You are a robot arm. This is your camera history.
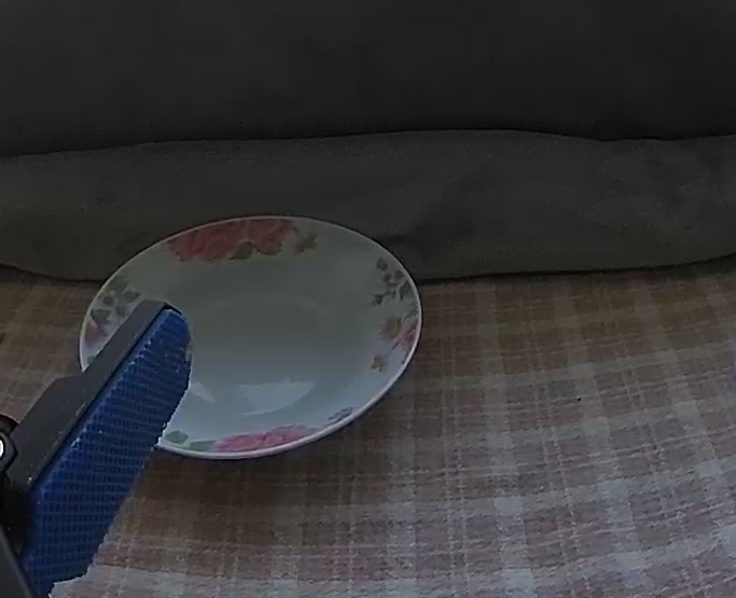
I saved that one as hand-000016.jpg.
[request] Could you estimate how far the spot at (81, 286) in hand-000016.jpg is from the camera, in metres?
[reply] 0.414 m
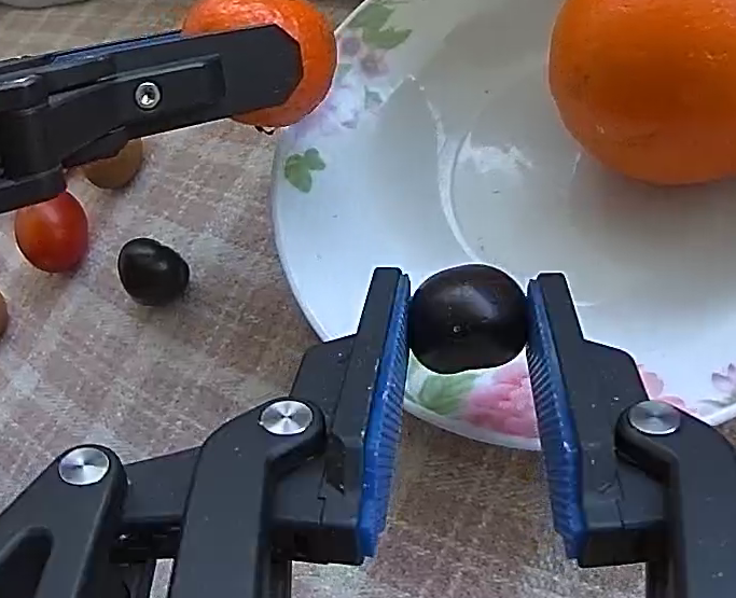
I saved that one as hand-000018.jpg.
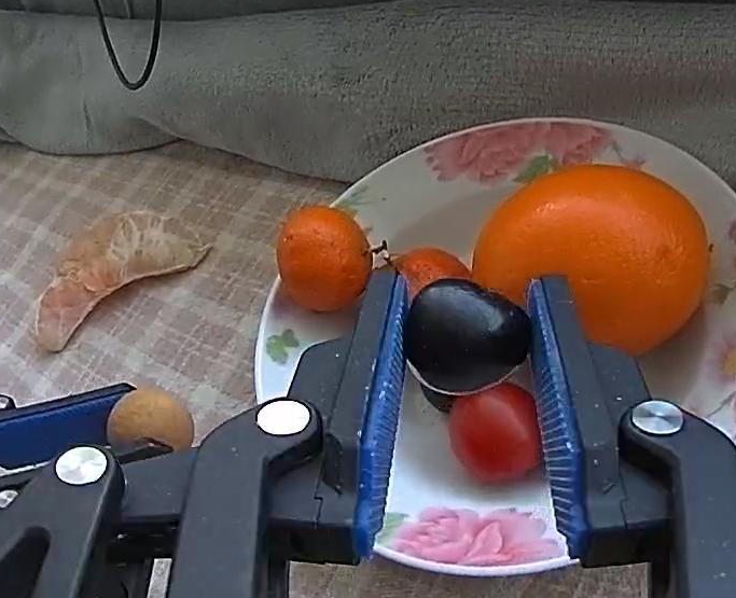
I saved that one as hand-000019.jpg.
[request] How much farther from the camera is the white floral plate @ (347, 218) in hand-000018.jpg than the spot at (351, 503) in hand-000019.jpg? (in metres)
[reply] 0.108 m
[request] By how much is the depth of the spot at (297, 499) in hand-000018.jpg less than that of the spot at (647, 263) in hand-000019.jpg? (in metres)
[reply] 0.098 m
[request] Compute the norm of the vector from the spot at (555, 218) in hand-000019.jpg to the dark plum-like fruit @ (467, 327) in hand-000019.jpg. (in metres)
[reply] 0.087 m
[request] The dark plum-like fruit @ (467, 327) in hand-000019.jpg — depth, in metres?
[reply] 0.113 m
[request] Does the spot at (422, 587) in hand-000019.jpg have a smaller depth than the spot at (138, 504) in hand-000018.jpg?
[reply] No
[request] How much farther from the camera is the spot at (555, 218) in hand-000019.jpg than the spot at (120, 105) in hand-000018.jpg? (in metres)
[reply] 0.073 m
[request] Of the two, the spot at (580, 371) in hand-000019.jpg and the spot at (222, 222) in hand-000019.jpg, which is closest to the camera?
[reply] The spot at (580, 371) in hand-000019.jpg
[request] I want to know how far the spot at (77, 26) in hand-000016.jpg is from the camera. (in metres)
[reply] 0.361 m
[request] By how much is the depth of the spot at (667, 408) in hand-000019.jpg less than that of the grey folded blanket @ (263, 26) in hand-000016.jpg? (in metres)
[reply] 0.279 m
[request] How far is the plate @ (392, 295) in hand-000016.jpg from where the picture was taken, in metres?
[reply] 0.355 m
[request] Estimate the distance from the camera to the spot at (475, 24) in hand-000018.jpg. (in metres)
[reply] 0.206 m
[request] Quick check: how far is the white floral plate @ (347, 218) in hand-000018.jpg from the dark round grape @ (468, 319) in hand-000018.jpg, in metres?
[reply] 0.080 m
